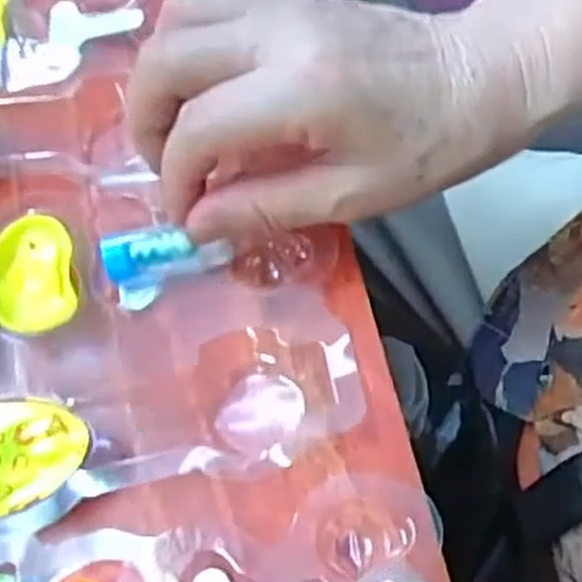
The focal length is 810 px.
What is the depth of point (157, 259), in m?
0.30
